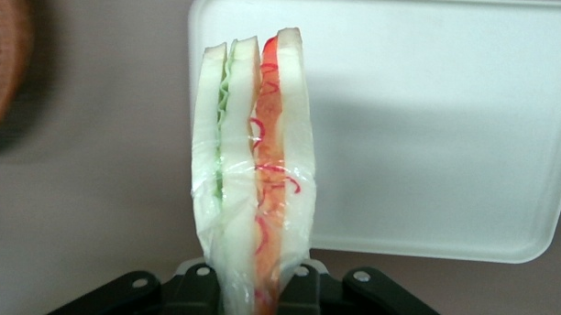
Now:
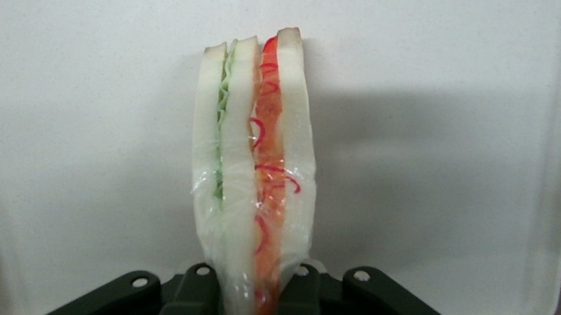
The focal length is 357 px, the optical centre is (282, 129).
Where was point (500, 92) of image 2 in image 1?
[535, 105]
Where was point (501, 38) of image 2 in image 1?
[541, 73]
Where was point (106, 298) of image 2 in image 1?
on the gripper
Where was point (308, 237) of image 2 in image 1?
moved
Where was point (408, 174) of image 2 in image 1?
[471, 149]
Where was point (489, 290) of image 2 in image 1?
[509, 228]
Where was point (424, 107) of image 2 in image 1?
[487, 109]
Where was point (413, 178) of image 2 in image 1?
[474, 151]
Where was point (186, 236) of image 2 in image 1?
[326, 173]
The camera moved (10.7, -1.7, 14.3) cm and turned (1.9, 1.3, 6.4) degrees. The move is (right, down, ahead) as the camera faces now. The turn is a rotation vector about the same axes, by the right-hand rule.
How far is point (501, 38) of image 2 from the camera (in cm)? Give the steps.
In image 1: (541, 73)
Lens distortion: small
Without the rotation = (541, 73) rotated by (-1.9, -1.3, -6.4) degrees = (520, 58)
Parallax in y = 58 - 38 = 20 px
Pixels from centre = 58 - 129 = -71 px
Depth = (focal length * move down - pixels from centre * move ahead) / parallax = (357 * (-1.7) - (-71) * 14.3) / 20 = (-606.9 - (-1015.3)) / 20 = 408.4 / 20 = 20.4 cm
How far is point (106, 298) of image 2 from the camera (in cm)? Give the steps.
In image 1: it moves with the camera, so can't triangulate
Estimated depth: about 10.2 cm
